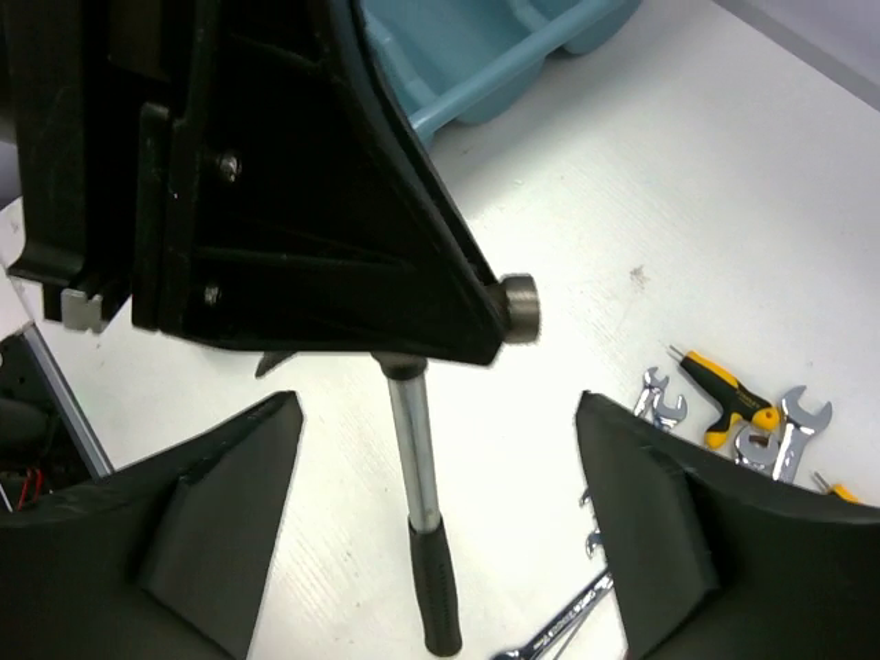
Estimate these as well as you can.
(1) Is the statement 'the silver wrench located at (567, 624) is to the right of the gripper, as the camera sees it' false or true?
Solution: True
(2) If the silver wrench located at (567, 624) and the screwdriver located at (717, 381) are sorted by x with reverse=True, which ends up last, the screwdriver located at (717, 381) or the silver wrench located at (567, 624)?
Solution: The silver wrench
